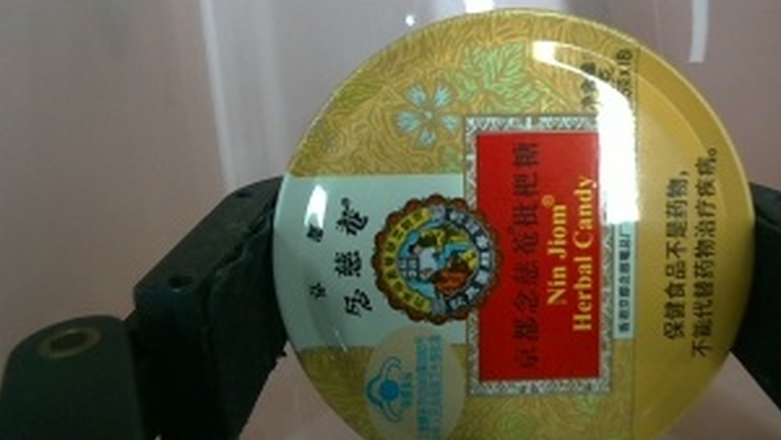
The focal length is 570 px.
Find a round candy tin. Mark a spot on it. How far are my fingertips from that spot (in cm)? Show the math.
Where the fingertips would meet: pixel (496, 207), depth ≈ 11.2 cm
Round candy tin: pixel (511, 240), depth ≈ 8.0 cm
Ahead = object depth - fingertip depth = 8.0 - 11.2 = -3.2 cm
Right of the fingertips ≈ 0.0 cm
Down from the fingertips ≈ 0.3 cm
Straight-line distance = sqrt(ahead^2 + right^2 + down^2) = sqrt((-3.2)^2 + 0.0^2 + 0.3^2) = 3.2 cm
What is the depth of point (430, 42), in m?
0.079
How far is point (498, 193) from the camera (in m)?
0.080
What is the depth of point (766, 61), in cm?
21.7
